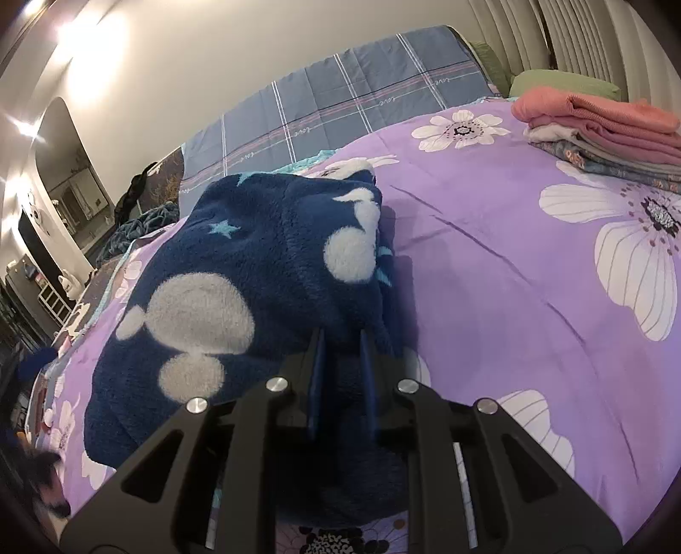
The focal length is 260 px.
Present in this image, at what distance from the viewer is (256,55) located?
0.91 m

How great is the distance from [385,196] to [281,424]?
0.26 metres

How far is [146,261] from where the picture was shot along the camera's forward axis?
718mm

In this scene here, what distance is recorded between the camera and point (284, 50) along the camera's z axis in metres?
0.90

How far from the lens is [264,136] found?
95.3cm

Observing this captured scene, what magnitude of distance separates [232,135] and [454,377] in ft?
4.03

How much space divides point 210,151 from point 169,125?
48.5 centimetres

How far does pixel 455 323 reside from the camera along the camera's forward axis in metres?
0.14

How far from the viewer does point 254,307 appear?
112mm

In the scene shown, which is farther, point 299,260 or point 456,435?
point 299,260

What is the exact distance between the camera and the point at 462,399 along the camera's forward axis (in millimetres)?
108

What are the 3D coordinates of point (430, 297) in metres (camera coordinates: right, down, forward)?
(0.056, 0.017, 0.158)

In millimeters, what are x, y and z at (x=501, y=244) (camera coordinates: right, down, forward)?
(108, -17, 153)

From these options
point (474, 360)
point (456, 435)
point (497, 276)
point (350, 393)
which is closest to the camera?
point (456, 435)

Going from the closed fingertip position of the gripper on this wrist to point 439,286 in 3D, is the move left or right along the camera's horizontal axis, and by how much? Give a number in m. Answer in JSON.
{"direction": "right", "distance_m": 0.062}

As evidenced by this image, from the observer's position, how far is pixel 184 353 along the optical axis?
3.78 inches

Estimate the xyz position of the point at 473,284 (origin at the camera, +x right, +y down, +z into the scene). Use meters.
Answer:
(0.081, 0.009, 0.147)

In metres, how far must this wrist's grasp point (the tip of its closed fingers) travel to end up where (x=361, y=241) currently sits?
0.05

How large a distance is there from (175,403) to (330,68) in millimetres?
1219

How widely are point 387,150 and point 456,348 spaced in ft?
1.68

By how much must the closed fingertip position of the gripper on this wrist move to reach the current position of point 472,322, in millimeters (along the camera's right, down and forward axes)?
(73, -7, 3)

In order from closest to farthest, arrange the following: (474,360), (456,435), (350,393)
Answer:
1. (456,435)
2. (350,393)
3. (474,360)

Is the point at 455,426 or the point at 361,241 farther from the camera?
the point at 361,241

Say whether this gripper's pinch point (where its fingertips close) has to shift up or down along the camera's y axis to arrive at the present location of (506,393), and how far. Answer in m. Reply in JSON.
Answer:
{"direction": "down", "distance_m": 0.024}

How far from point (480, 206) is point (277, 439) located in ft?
0.70

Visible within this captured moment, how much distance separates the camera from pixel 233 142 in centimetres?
99.0

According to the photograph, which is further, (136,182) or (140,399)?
(136,182)
